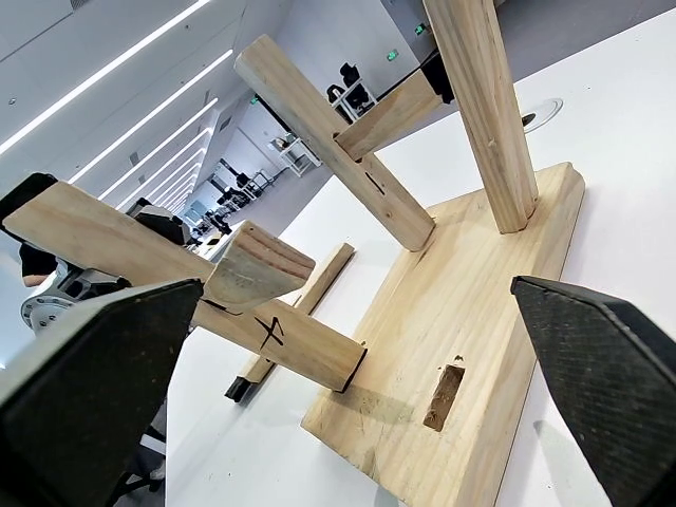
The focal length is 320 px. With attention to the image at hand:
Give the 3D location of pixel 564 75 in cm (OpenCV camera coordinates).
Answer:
(23.6, -21.5, 35.6)

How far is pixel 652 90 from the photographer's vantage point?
24.4 centimetres

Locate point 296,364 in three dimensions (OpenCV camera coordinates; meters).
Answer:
(-0.038, 0.066, 0.220)

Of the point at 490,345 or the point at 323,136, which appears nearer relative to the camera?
the point at 490,345

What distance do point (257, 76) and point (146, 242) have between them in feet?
0.443

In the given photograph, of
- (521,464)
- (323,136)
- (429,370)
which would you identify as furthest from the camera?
(323,136)

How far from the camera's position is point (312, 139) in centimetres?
24.3

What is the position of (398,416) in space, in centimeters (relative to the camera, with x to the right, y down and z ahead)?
(2.5, 8.0, 17.4)

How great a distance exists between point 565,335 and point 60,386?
0.099 metres

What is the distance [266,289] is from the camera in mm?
155

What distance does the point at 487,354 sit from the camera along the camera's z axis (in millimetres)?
160

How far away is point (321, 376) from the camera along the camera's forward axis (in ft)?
0.736

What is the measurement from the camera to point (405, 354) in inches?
8.05

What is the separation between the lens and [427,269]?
251 millimetres

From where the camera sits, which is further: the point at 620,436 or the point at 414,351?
the point at 414,351

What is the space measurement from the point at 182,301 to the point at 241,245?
0.182 ft

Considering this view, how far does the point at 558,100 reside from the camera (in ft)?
1.087

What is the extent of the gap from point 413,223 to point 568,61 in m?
0.299

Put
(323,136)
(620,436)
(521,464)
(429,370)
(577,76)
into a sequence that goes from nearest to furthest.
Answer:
1. (620,436)
2. (521,464)
3. (429,370)
4. (323,136)
5. (577,76)

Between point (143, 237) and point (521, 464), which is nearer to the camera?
point (521, 464)

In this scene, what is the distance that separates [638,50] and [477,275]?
291mm

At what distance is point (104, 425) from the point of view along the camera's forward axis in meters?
0.061

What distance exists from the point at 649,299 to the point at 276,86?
25.4 centimetres
